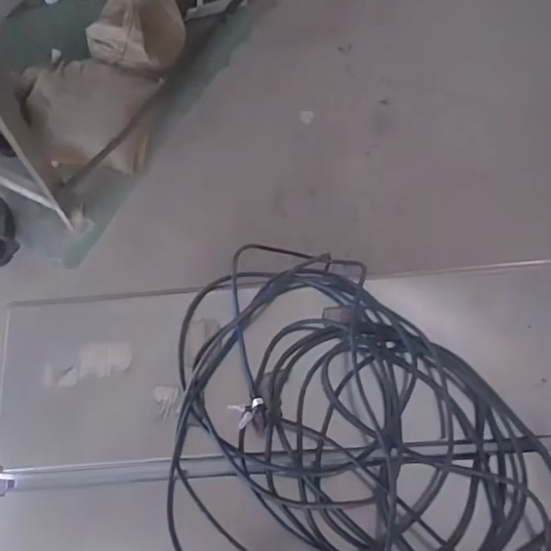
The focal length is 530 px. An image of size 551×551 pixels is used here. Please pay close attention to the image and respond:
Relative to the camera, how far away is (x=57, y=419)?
732mm

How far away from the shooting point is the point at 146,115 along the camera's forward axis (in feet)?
5.882

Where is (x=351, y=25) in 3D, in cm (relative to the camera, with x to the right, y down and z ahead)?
(28.1, -95.4, 216.5)

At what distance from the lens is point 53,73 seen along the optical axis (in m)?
1.826

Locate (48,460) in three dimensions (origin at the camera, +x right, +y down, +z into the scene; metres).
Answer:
(-0.323, 0.263, 0.711)

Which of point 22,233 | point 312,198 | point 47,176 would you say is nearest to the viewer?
point 47,176

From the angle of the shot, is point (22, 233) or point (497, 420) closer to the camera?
point (497, 420)

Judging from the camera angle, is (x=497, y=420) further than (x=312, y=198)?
No

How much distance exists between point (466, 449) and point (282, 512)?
0.874 ft

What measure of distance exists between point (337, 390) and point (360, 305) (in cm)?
13.3

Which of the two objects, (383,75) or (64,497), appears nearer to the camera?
(64,497)

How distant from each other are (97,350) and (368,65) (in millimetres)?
1758

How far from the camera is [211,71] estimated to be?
76.23 inches

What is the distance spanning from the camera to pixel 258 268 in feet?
5.332

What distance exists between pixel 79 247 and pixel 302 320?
1.156 meters

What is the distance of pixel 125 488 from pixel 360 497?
321 millimetres

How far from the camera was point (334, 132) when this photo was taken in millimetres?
1926

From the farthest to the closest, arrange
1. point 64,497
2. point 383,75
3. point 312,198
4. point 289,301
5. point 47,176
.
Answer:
point 383,75
point 312,198
point 47,176
point 289,301
point 64,497

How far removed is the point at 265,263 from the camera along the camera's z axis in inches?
63.77

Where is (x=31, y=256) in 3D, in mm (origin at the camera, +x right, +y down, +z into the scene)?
(-787, -60, 1651)

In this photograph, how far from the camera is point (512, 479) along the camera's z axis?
0.699 meters

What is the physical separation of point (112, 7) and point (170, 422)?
1687 mm

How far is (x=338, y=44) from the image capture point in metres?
2.149
